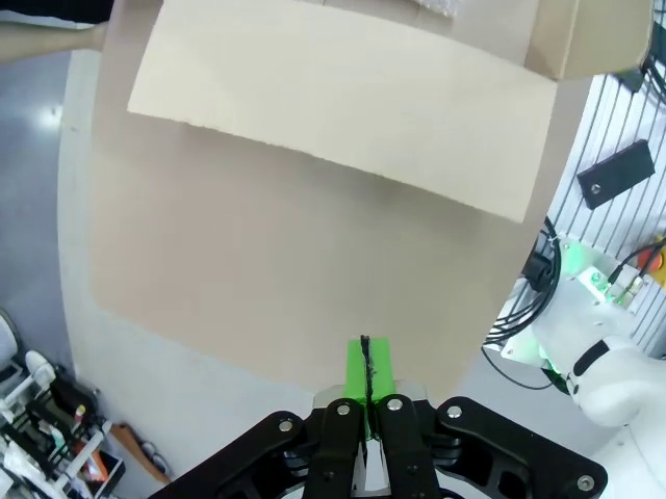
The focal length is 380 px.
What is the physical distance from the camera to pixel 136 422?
81.08 inches

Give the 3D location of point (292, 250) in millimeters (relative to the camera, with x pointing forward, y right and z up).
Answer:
(455, -44, 3)

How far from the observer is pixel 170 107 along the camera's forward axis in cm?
27.7

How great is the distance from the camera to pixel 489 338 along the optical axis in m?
0.552

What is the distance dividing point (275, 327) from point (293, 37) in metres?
0.366

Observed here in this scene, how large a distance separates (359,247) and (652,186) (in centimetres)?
52.5

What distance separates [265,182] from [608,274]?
0.565m

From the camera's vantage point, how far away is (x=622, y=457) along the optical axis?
0.812ft

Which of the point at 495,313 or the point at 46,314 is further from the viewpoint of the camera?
the point at 46,314

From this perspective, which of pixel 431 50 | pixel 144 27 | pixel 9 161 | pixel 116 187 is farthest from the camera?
pixel 9 161

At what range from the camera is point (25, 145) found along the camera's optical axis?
4.985ft

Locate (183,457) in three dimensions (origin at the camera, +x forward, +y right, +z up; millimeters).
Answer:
(2090, -956, -1348)

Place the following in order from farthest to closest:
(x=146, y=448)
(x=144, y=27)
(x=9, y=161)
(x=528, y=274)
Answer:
(x=146, y=448)
(x=9, y=161)
(x=528, y=274)
(x=144, y=27)

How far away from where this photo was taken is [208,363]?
1694 mm

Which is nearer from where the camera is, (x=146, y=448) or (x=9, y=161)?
(x=9, y=161)

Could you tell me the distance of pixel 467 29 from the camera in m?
0.327

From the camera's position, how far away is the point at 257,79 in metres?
0.268

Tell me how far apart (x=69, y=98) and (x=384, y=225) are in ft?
5.754

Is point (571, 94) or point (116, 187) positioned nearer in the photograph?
point (571, 94)

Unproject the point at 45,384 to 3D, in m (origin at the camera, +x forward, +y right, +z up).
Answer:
(2.079, -2.084, -0.965)

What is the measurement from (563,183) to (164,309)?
25.33 inches

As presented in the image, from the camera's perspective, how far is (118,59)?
1.309 ft

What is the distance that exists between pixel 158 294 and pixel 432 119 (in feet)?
1.482
